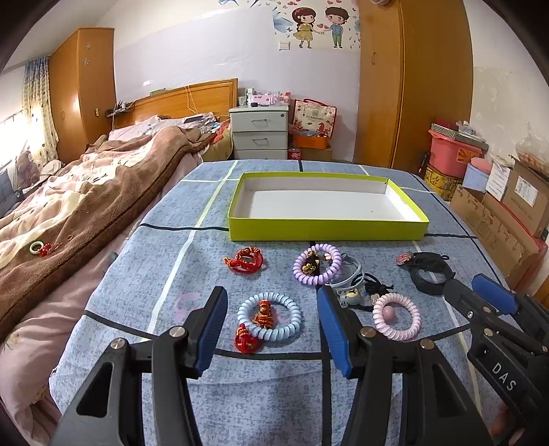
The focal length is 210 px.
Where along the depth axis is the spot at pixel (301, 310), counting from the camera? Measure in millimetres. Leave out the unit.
182
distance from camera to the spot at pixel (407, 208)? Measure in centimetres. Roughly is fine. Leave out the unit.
29
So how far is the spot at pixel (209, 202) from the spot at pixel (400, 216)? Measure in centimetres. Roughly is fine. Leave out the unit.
32
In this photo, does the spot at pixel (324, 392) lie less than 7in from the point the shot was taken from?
yep
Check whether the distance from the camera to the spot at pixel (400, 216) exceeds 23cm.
yep
